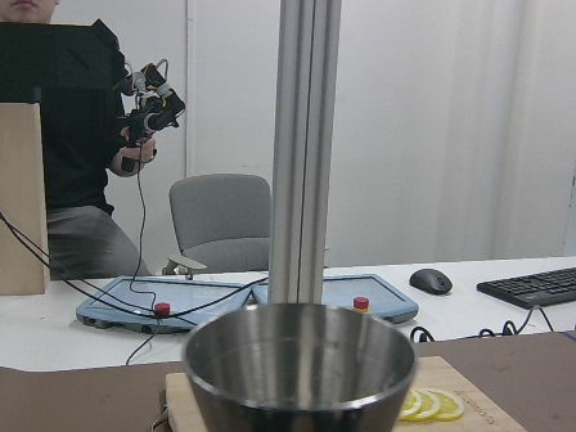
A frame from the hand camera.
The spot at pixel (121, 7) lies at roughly 236.9 cm from the camera.
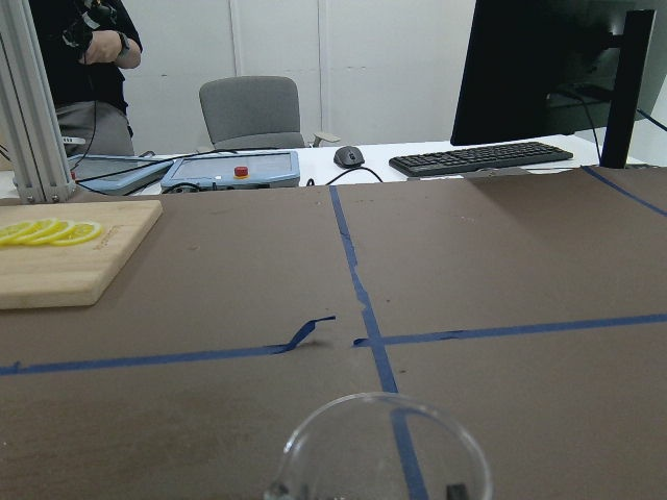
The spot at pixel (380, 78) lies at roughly 250.7 cm from the camera.
